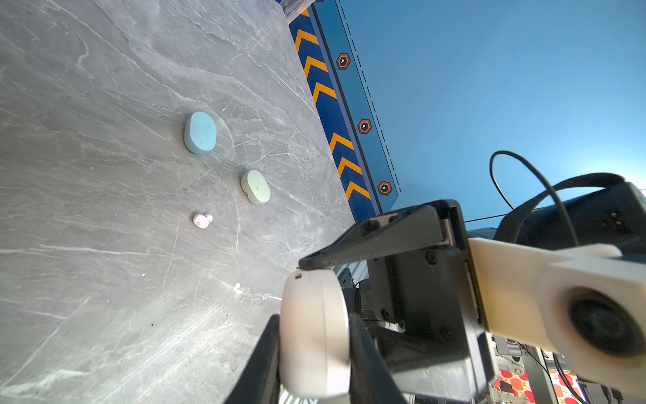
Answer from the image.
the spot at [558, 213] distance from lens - 15.5 cm
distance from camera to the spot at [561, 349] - 9.1 cm
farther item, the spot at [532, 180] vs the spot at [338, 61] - The spot at [338, 61]
